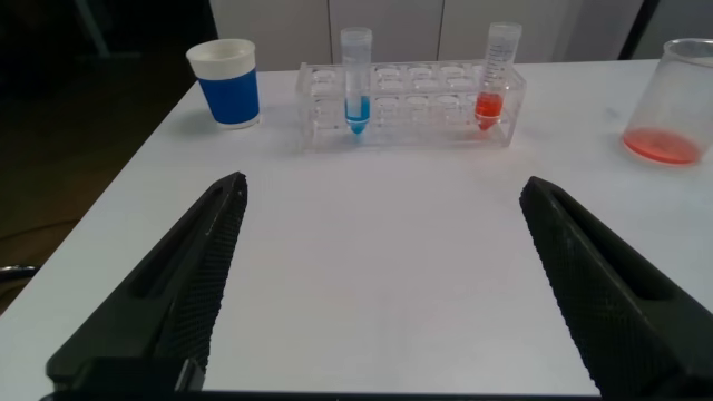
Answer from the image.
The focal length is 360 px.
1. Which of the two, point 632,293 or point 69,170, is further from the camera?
point 69,170
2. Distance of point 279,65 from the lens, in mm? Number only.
1282
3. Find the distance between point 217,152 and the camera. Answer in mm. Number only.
423
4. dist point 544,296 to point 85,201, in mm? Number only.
1843
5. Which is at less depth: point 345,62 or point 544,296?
point 544,296
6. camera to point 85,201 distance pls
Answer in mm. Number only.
1564
